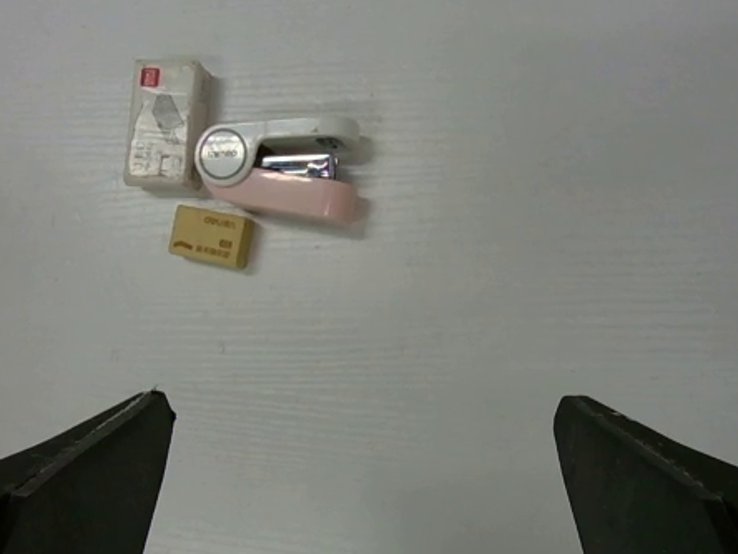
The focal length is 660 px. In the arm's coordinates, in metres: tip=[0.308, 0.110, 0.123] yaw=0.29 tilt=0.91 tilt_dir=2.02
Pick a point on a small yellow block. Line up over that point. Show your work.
Small yellow block: at (210, 237)
Where the gripper would land: (423, 378)
Error right in the picture ≈ -0.089 m
Error up in the picture ≈ 0.059 m
Picture right, in the arm's axes = (cos(yaw), sin(yaw)) = (cos(0.29), sin(0.29)) = (0.958, 0.286)
Picture up, in the arm's axes = (-sin(yaw), cos(yaw)) = (-0.286, 0.958)
Move = error right × picture right + error up × picture up = -0.089 × (0.958, 0.286) + 0.059 × (-0.286, 0.958) = (-0.102, 0.031) m
New position = tip + move = (0.308, 0.110) + (-0.102, 0.031) = (0.206, 0.141) m
Length of the move = √((-0.102)² + 0.031²) = 0.107 m
Lined up before moving (within 0.02 m)? 0.107 ≥ 0.02, so no
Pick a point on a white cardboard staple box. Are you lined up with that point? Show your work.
White cardboard staple box: at (170, 93)
Where the gripper would land: (423, 378)
Error right in the picture ≈ -0.106 m
Error up in the picture ≈ 0.121 m
Picture right, in the arm's axes = (cos(yaw), sin(yaw)) = (cos(0.29), sin(0.29)) = (0.958, 0.286)
Picture up, in the arm's axes = (-sin(yaw), cos(yaw)) = (-0.286, 0.958)
Move = error right × picture right + error up × picture up = -0.106 × (0.958, 0.286) + 0.121 × (-0.286, 0.958) = (-0.136, 0.086) m
New position = tip + move = (0.308, 0.110) + (-0.136, 0.086) = (0.172, 0.196) m
Length of the move = √((-0.136)² + 0.086²) = 0.161 m
Lined up (within 0.02 m)? 0.161 ≥ 0.02, so no
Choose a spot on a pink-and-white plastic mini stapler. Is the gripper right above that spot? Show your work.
Pink-and-white plastic mini stapler: at (266, 165)
Where the gripper would land: (423, 378)
Error right in the picture ≈ -0.060 m
Error up in the picture ≈ 0.086 m
Picture right, in the arm's axes = (cos(yaw), sin(yaw)) = (cos(0.29), sin(0.29)) = (0.958, 0.286)
Picture up, in the arm's axes = (-sin(yaw), cos(yaw)) = (-0.286, 0.958)
Move = error right × picture right + error up × picture up = -0.060 × (0.958, 0.286) + 0.086 × (-0.286, 0.958) = (-0.082, 0.065) m
New position = tip + move = (0.308, 0.110) + (-0.082, 0.065) = (0.226, 0.175) m
Length of the move = √((-0.082)² + 0.065²) = 0.105 m
Lined up (within 0.02 m)? 0.105 ≥ 0.02, so no
